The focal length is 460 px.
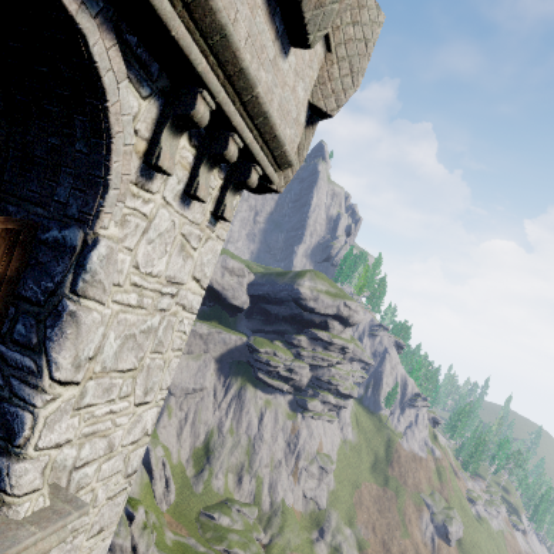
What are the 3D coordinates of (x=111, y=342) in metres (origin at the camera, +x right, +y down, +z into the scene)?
(-1.90, 0.75, 4.94)

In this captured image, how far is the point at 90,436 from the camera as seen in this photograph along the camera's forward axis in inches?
204

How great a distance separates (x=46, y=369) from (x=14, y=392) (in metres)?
0.41

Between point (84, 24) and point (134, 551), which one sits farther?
point (134, 551)

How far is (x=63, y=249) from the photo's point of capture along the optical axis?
4.01 meters

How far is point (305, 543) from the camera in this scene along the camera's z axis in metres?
74.7

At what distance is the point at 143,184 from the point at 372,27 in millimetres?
4951

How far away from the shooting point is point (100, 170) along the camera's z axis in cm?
391

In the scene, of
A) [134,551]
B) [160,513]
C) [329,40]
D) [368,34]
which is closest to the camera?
[329,40]

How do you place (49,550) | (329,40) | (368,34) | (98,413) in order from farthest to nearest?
(368,34), (329,40), (98,413), (49,550)

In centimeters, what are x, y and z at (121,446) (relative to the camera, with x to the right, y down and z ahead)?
(-221, 239, 608)

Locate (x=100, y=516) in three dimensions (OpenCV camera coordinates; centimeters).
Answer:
(-257, 347, 617)

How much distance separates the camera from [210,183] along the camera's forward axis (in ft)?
19.6

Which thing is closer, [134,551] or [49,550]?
[49,550]

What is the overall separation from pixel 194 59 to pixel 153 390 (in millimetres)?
4499

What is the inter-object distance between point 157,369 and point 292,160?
3756mm

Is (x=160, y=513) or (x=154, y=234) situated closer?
(x=154, y=234)

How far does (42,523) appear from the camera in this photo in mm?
3972

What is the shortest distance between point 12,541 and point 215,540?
69.9 m

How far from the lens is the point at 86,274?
395 centimetres

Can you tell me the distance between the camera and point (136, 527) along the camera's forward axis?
3998cm

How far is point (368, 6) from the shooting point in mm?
7359

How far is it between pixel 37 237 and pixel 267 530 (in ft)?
260
